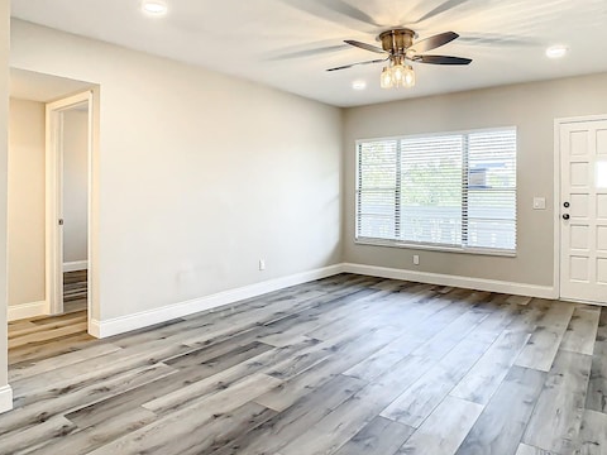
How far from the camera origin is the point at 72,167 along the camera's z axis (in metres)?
7.02

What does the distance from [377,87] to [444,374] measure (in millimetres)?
3746

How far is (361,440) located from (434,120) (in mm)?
4806

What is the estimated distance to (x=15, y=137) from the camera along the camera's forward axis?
14.7ft

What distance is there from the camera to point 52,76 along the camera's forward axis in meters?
3.58

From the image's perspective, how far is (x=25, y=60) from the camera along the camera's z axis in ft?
11.1

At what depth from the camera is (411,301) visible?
5.12m

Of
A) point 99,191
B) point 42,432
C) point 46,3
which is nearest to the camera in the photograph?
point 42,432

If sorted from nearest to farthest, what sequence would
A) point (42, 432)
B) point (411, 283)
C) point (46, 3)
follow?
point (42, 432) → point (46, 3) → point (411, 283)

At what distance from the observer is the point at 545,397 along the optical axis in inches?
108

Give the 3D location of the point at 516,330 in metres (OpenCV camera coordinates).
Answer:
(2.00, 0.96, 4.06)

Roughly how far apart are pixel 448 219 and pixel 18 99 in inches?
211

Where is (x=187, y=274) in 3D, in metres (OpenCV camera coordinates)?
(-1.23, 0.50, 4.62)

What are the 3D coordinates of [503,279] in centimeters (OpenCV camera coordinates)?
(259, 67, 556)

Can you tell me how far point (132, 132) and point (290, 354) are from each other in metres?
2.51

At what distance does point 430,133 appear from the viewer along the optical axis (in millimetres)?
6047

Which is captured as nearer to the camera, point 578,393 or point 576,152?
point 578,393

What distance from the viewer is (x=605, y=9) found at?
309 cm

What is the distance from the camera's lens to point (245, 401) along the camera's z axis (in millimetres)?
2723

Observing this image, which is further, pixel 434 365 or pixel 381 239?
pixel 381 239

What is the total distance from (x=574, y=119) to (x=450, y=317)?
2.82 m

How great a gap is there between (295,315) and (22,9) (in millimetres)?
3516
